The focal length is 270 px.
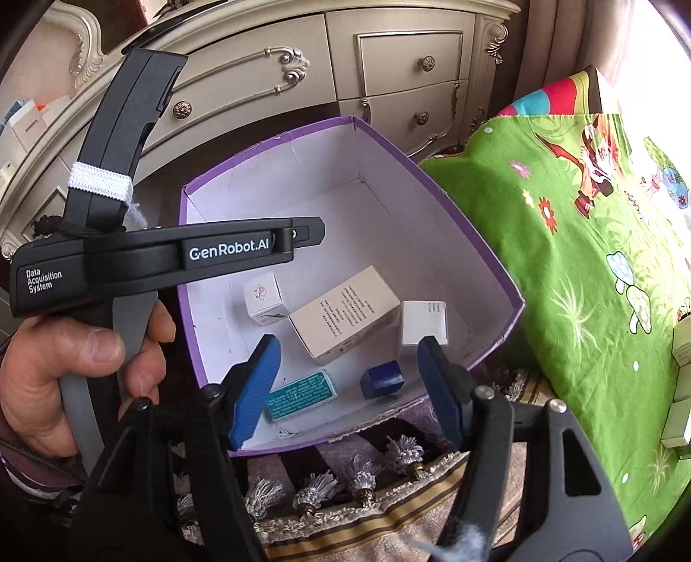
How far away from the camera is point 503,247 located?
0.611ft

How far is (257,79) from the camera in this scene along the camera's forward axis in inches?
11.23

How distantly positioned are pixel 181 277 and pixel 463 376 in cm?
10.0

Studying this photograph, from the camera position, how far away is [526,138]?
22.0cm

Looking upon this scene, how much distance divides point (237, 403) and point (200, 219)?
301 mm

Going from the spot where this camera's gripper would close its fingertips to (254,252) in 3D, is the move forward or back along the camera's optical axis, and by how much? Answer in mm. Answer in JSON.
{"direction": "back", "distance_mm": 35}

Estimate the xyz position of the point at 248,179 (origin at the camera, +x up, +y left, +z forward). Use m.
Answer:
(0.116, 0.132, 0.317)

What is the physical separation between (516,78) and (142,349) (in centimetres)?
66.7

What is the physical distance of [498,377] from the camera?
0.183 metres

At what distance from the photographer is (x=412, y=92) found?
36.4cm

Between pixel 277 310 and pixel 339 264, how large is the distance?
9.7cm

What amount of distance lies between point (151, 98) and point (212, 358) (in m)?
0.200

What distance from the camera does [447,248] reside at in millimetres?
246

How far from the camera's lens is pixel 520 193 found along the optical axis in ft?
0.615

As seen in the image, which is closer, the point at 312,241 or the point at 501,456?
the point at 501,456

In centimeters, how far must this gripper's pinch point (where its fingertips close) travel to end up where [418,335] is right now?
9.8

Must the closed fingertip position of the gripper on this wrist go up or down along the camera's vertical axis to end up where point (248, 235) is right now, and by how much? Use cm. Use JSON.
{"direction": "up", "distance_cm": 4.8}

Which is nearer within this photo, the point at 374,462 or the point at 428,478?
the point at 428,478

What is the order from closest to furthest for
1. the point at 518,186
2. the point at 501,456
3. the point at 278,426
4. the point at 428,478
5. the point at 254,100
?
1. the point at 501,456
2. the point at 428,478
3. the point at 518,186
4. the point at 278,426
5. the point at 254,100

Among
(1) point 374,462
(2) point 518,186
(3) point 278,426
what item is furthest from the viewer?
(3) point 278,426

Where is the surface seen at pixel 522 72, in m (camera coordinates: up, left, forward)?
(0.384, -0.340, 0.328)

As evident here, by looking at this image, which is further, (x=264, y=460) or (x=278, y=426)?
(x=278, y=426)

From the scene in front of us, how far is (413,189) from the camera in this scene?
26.5 centimetres

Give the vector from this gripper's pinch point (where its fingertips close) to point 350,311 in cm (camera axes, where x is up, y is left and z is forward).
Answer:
(-0.3, 0.0, 11.4)

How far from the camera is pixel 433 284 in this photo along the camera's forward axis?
29.8cm

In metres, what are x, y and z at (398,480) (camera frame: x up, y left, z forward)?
(-0.125, -0.029, 0.118)

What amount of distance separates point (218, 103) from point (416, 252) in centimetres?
34.8
